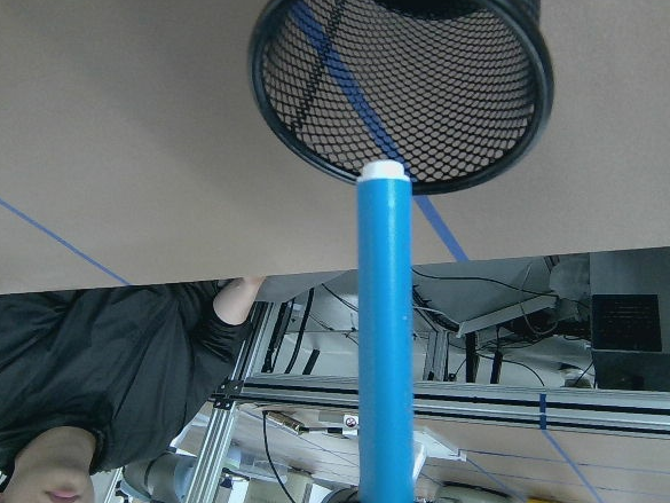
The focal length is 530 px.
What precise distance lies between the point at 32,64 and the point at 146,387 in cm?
85.1

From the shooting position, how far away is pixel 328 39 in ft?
0.681

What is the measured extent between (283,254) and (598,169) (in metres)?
0.273

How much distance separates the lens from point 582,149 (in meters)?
0.292

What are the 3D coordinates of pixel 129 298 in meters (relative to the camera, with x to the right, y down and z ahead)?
(-0.398, 0.091, 1.032)

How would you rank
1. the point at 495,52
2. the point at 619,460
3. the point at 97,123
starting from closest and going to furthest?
the point at 495,52 < the point at 97,123 < the point at 619,460

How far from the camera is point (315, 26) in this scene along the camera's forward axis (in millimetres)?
197

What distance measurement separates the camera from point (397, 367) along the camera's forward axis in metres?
0.136

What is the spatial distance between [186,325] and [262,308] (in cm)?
24.7

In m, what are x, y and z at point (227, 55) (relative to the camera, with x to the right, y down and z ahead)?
(-0.059, -0.108, 0.291)

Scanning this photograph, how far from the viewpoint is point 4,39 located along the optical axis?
31.9 cm

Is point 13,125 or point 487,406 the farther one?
point 487,406

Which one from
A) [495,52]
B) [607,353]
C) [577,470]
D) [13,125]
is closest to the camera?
[495,52]

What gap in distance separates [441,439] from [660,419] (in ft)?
1.473

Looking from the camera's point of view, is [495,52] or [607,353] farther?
[607,353]

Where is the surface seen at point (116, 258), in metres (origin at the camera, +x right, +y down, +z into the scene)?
(-0.238, 0.007, 0.578)

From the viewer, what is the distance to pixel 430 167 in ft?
0.655

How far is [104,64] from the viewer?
0.318 metres

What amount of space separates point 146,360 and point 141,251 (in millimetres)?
595

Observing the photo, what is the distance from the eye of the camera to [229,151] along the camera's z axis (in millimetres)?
367

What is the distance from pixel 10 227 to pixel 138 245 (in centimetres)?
15.4

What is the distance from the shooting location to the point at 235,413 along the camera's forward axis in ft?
4.169

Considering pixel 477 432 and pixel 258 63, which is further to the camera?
pixel 477 432
